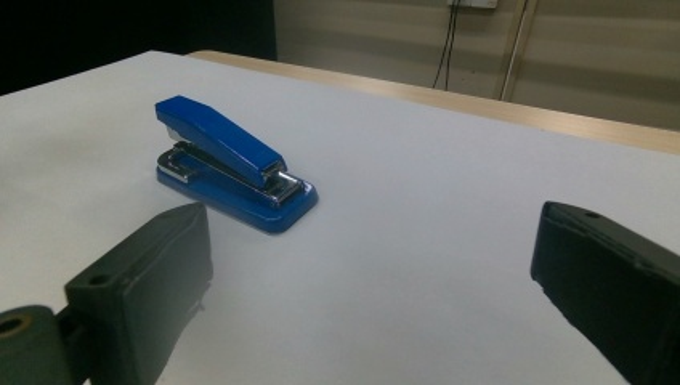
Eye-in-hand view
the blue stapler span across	5.6 cm
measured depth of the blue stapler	24.8 cm
